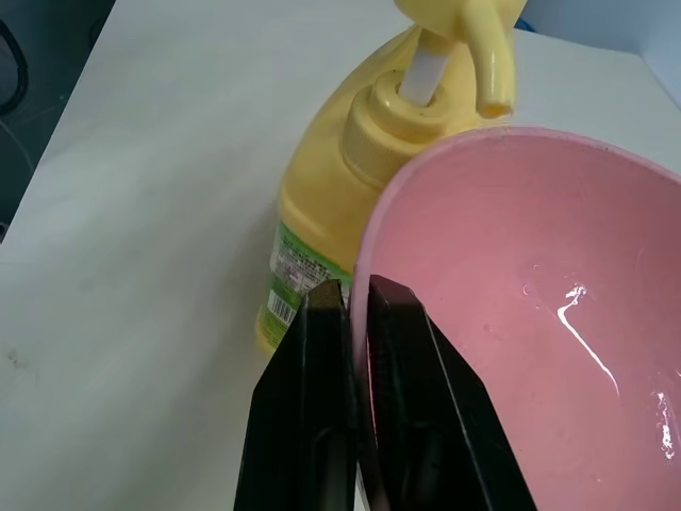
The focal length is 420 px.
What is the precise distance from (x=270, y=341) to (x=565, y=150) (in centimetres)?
13.2

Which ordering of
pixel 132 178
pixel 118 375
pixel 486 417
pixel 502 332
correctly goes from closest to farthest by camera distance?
pixel 486 417
pixel 502 332
pixel 118 375
pixel 132 178

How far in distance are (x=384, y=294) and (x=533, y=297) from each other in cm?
9.2

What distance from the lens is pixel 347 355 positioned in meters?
0.07

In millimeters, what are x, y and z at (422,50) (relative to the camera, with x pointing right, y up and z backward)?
(21, 49, -101)

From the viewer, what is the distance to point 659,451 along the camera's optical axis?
136 mm

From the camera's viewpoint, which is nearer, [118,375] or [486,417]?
[486,417]

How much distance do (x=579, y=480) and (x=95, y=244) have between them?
0.804 ft

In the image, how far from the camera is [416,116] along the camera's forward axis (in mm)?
109

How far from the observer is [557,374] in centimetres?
14.3

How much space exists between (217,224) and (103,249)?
64 millimetres

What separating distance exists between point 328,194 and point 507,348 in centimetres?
8.0

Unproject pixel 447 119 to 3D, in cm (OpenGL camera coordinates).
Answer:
(3.0, 3.6, -11.3)

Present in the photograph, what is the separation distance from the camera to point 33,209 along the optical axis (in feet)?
0.76

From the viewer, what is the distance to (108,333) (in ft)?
0.67

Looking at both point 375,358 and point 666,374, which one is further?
point 666,374

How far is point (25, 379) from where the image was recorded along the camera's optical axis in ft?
0.60

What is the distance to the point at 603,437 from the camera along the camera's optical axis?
0.14 meters

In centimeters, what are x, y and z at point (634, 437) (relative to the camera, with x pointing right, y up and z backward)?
(9.9, -6.0, -13.8)

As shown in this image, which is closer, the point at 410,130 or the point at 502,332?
the point at 410,130

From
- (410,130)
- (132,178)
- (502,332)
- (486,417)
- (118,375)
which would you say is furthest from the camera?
(132,178)

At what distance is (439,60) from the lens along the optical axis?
0.10 metres

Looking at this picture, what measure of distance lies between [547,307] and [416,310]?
9.5cm
